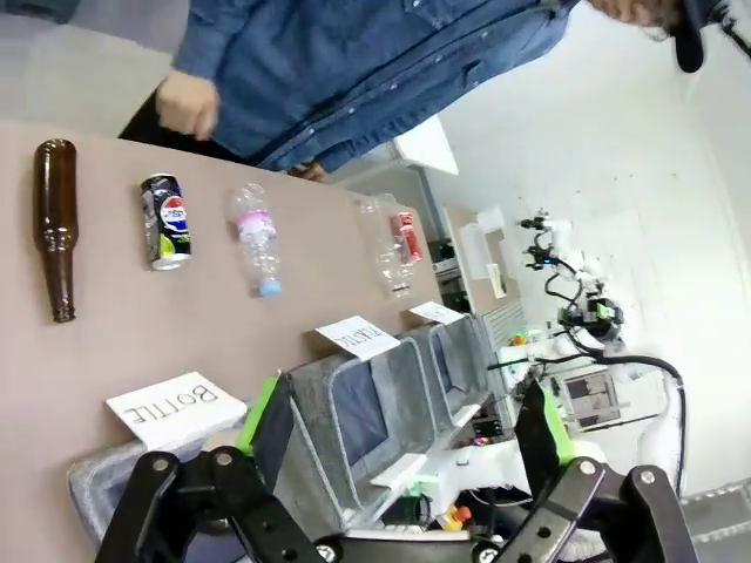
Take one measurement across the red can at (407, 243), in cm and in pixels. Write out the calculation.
Physical size: about 12.9 cm
Endpoints: (399, 212), (412, 261)
Size in pixels = sqrt((412 - 399)^2 + (261 - 212)^2) = 51 px
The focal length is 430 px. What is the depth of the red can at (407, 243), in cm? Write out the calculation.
Depth = focal length * physical size / size in pixels = 430 * 12.9 / 51 = 108.8 cm
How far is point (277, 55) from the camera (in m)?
0.566
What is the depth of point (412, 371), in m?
0.803
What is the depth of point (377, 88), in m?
0.620
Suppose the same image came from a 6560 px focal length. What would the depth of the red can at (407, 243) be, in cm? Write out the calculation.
Depth = focal length * physical size / size in pixels = 6560 * 12.9 / 51 = 1659.3 cm
